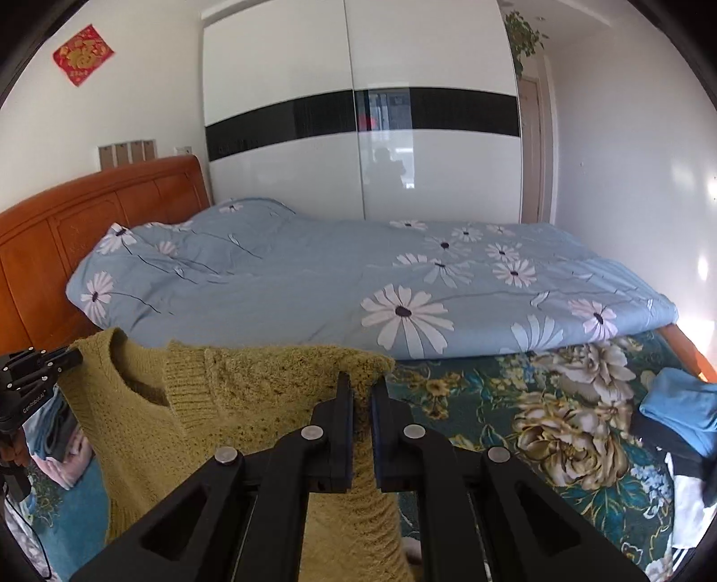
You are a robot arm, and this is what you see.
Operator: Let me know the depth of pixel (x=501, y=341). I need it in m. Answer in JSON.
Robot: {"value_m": 0.479}
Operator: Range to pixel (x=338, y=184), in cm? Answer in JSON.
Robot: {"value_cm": 159.7}
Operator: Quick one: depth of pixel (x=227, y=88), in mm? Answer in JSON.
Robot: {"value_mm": 1288}
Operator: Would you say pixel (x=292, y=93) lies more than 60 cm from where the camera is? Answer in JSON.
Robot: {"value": true}
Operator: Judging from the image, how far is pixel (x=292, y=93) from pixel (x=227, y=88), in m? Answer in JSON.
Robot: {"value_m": 0.524}
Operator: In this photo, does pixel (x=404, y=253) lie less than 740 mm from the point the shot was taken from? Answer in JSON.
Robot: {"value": false}
